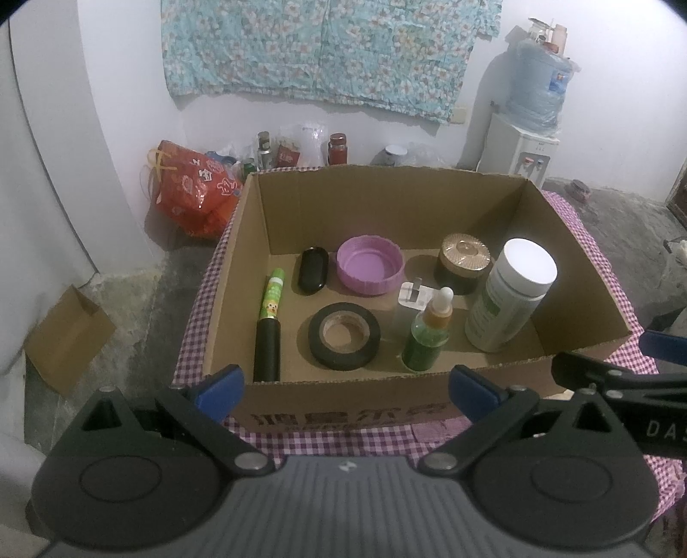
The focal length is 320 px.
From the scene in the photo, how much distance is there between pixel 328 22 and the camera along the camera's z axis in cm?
86.9

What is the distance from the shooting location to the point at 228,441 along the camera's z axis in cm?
6.6

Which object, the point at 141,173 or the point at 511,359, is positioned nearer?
the point at 511,359

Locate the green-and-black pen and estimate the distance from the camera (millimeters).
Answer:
(271, 320), 280 millimeters

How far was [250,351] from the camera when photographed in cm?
24.4

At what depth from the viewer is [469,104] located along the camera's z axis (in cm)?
115.3

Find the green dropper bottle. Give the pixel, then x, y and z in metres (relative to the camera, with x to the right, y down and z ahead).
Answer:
(427,333), at (0.061, 0.029, 0.229)

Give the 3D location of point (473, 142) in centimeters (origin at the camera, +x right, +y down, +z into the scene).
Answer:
(60.9, -71.5, 129.6)

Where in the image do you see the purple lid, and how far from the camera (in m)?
[370,265], 0.344 m

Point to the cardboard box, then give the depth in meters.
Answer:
[387, 206], 0.334 meters

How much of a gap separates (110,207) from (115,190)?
7.6 centimetres

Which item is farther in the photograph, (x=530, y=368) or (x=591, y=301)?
(x=591, y=301)

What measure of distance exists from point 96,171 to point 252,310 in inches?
40.33

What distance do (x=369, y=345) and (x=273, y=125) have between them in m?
1.24

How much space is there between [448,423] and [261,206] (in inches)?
10.74

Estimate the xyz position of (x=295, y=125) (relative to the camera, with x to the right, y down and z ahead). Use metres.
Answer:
(-0.207, -0.713, 1.208)

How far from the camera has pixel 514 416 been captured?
0.07 m

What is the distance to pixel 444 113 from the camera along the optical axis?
1.19 meters

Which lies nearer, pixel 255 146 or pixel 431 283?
pixel 431 283

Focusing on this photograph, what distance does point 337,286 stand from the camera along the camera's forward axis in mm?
333

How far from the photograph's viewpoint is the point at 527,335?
0.29 meters

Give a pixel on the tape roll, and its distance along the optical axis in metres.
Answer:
(345, 329), 0.295 metres
